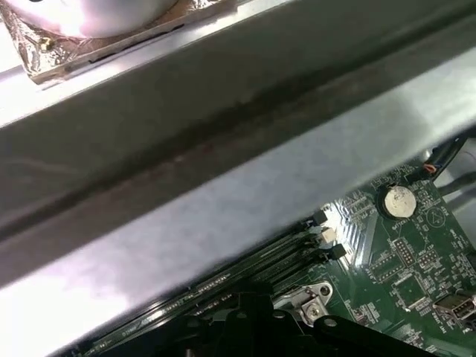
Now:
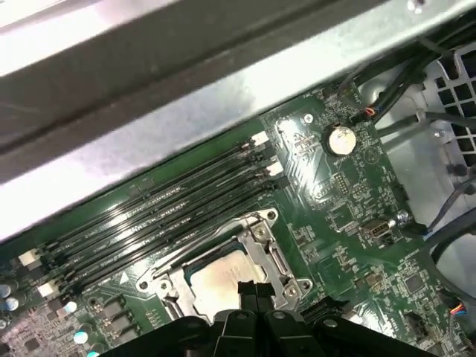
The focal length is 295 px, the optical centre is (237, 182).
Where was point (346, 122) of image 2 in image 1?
[402, 181]
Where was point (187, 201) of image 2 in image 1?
[228, 274]
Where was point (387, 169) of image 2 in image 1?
[456, 233]
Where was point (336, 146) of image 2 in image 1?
[394, 209]
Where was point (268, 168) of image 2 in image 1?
[318, 235]
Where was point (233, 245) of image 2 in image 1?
hidden
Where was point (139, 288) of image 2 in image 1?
out of view
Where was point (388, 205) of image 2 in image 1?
[466, 277]
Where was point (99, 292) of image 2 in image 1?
out of view
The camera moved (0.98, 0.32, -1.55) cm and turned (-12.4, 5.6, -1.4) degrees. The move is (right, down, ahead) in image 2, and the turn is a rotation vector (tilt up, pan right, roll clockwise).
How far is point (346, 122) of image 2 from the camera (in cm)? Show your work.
In image 1: (402, 181)
Lens distortion: small
Without the rotation = (402, 181) rotated by (12.4, -5.6, 1.4) degrees = (370, 121)
Disparity in x = 370 − 346 = 24 px
Pixels from centre = 370 − 237 = 133 px
Depth = (focal length × move right − pixels from centre × move ahead) / disparity = (295 × 0.98 − 133 × (-1.55)) / 24 = (289.1 − (-206.15)) / 24 = 495.25 / 24 = 20.6 cm
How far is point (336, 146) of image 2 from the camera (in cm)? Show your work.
In image 1: (394, 209)
Lens distortion: small
Without the rotation = (394, 209) rotated by (12.4, -5.6, 1.4) degrees = (359, 148)
Disparity in x = 359 − 336 = 23 px
Pixels from centre = 359 − 237 = 122 px
Depth = (focal length × move right − pixels from centre × move ahead) / disparity = (295 × 0.98 − 122 × (-1.55)) / 23 = (289.1 − (-189.1)) / 23 = 478.2 / 23 = 20.8 cm
